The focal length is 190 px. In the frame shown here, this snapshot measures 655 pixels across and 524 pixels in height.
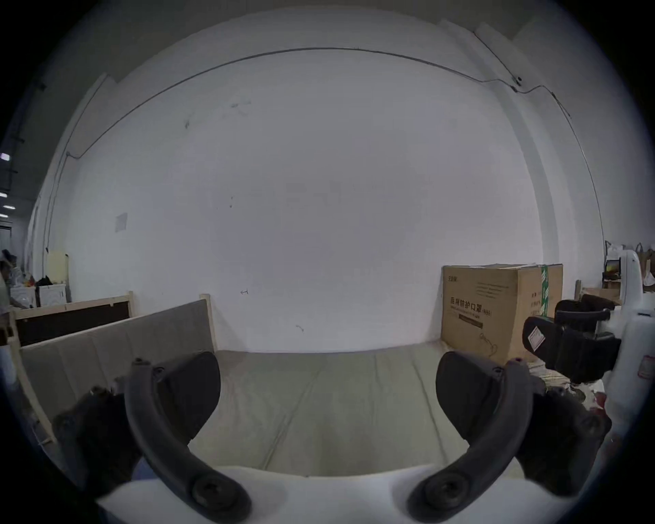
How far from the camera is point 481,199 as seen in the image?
1.107 metres

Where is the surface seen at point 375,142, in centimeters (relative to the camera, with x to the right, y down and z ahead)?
(32.1, -80.7, 111.4)

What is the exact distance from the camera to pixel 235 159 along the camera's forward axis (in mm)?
1097

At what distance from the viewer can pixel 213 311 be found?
109.1 cm

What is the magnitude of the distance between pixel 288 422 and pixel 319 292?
714mm

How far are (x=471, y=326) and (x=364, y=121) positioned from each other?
144.9 centimetres

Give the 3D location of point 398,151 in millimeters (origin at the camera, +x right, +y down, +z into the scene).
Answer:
(473, -749, 1113)

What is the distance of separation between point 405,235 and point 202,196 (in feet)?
4.443

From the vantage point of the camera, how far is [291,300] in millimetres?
1106

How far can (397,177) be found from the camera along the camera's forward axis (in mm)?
1116

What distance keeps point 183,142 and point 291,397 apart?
1.878 meters

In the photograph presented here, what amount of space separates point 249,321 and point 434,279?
1.192 meters

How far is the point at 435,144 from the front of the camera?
3.625 ft

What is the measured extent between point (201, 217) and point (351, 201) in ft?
3.218

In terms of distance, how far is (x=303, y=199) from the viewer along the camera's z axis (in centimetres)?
111.1

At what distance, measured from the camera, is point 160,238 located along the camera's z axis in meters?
1.072

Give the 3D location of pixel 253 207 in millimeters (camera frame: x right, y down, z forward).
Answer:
(-454, -337, 1102)

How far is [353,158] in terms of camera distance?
1115mm
